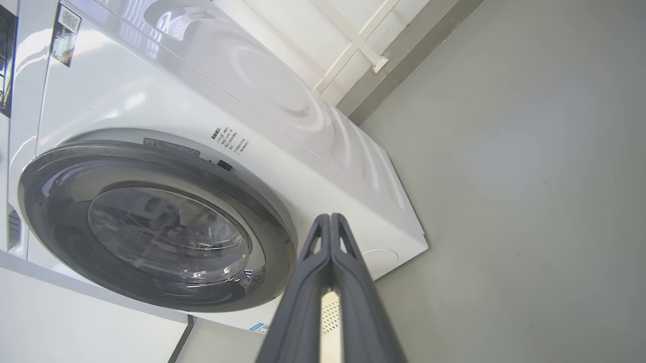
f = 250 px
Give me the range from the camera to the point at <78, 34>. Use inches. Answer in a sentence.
The point at <78, 34> lies at roughly 9.6 inches from the camera.
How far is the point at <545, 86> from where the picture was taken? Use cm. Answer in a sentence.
The point at <545, 86> is at a depth of 48.1 centimeters.
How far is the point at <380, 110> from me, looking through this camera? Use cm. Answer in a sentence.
The distance between the lens and the point at <380, 110> is 94.8 centimeters.
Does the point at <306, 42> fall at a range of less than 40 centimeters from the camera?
No
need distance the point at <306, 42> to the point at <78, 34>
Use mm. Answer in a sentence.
The vector from the point at <306, 42> to the point at <78, 34> has a length of 813 millimeters.
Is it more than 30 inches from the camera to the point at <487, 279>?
No
